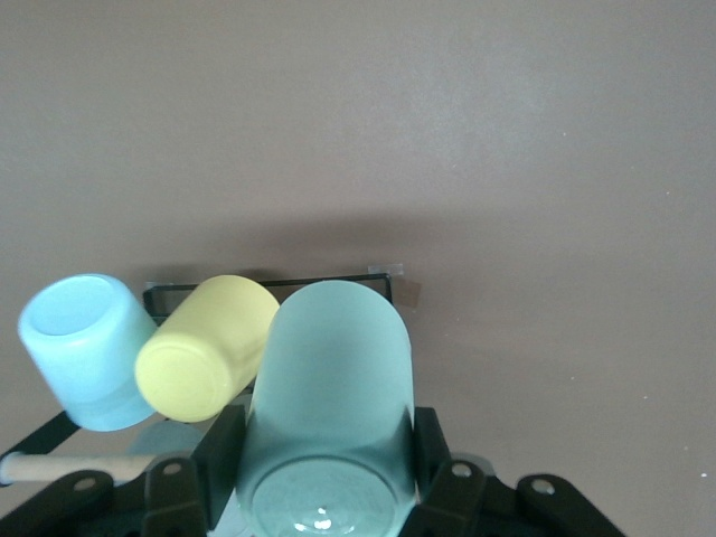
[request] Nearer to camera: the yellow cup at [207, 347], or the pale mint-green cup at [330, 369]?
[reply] I'd say the pale mint-green cup.
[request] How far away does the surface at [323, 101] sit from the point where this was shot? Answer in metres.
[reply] Estimated at 0.352 m.
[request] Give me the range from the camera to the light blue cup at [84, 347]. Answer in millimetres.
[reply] Roughly 244 mm from the viewpoint.
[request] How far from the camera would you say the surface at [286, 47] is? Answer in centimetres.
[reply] It's about 34.4 cm away.
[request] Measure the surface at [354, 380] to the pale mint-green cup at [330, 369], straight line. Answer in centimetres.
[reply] About 0.9 cm.
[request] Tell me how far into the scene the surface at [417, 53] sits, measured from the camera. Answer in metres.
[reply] Roughly 0.338 m.
